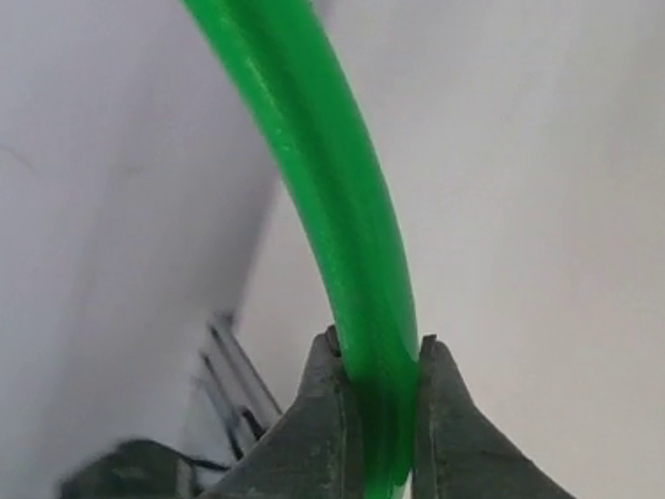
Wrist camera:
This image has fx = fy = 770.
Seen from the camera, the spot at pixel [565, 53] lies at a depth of 14.2 inches.
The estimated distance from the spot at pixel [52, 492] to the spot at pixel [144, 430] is 4.1 inches.
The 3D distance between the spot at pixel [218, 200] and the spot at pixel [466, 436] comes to 26.3 inches.
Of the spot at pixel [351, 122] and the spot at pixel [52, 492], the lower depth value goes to the spot at pixel [351, 122].
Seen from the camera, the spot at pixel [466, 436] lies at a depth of 3.7 inches.
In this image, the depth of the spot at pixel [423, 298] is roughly 17.0 inches.
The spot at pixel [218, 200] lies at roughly 29.4 inches from the camera.
